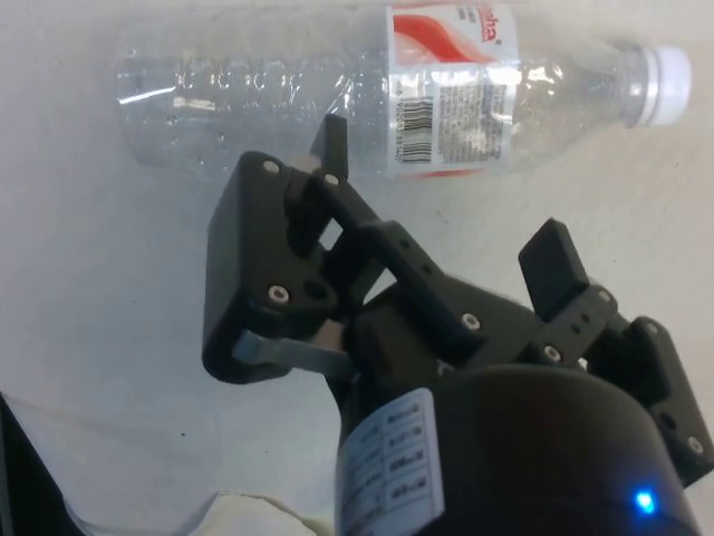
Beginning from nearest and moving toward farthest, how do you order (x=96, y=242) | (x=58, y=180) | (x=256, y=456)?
(x=58, y=180)
(x=96, y=242)
(x=256, y=456)

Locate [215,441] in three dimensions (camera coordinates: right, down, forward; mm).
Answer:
(-110, 124, 524)

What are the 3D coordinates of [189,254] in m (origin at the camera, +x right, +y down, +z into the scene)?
(-0.097, -0.015, 0.390)

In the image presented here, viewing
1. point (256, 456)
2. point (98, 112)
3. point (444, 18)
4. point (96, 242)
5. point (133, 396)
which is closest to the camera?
point (444, 18)

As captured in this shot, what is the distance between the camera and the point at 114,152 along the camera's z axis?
0.344m

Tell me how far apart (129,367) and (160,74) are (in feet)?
0.865

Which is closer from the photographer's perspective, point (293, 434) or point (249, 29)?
point (249, 29)

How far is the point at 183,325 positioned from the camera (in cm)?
43.3

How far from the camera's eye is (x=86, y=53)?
307mm

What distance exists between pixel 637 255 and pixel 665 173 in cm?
5.5

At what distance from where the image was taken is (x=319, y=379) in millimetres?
468

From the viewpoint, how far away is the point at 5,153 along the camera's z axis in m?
0.345

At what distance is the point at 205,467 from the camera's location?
548 millimetres

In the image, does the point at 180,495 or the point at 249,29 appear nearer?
the point at 249,29

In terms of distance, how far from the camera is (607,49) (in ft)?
0.896

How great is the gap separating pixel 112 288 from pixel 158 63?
7.64 inches

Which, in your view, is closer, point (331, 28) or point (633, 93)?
point (633, 93)

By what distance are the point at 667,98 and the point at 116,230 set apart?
0.282 metres

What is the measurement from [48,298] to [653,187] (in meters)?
0.352

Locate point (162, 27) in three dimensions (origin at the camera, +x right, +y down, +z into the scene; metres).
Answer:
(-0.086, -0.110, 0.298)

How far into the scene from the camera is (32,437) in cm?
52.1

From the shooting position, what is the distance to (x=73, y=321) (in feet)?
1.415

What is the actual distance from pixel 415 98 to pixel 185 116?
0.286ft
